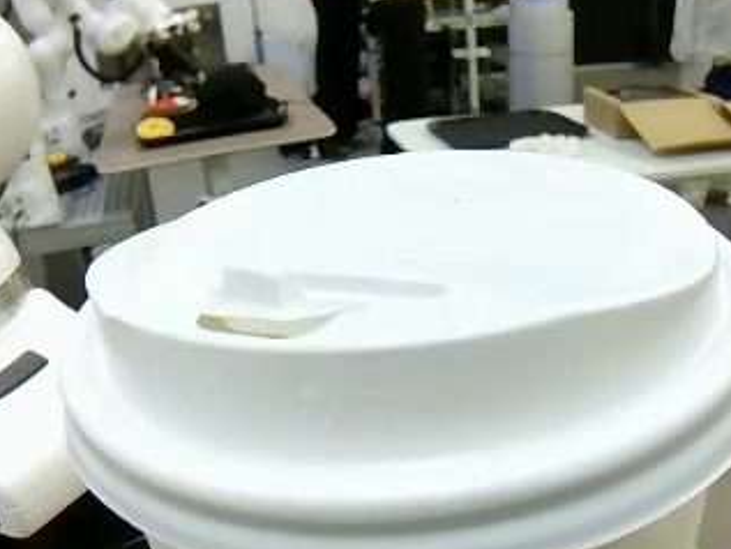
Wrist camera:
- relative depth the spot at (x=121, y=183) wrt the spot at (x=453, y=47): -2.6 m
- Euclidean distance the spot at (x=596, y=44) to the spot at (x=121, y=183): 5.2 m
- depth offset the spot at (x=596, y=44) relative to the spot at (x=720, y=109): 4.8 m
